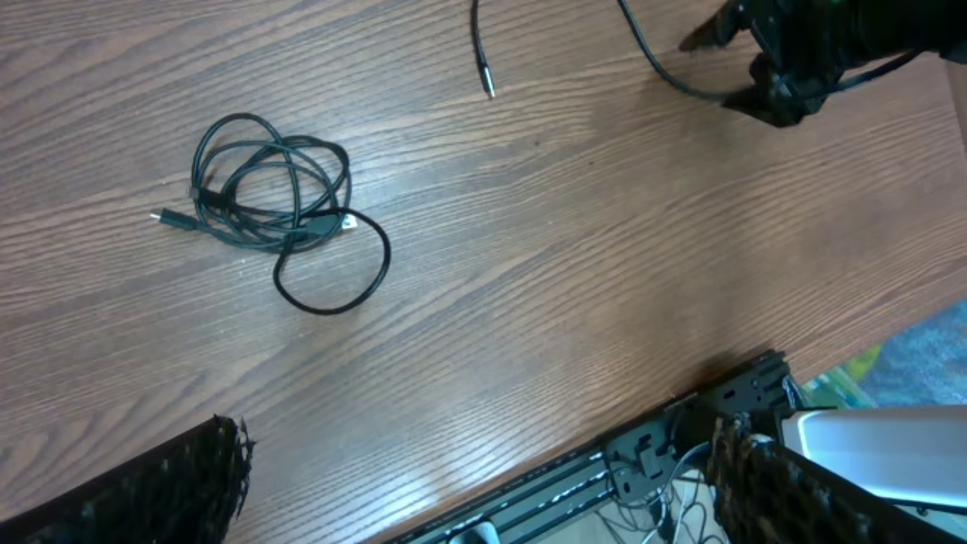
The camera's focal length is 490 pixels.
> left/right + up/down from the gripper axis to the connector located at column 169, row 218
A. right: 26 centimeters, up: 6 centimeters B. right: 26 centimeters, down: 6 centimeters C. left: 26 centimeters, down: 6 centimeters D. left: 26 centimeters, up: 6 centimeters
C
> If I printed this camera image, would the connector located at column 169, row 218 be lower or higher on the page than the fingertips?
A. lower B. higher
B
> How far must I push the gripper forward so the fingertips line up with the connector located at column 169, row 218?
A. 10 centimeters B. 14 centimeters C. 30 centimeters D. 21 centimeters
C
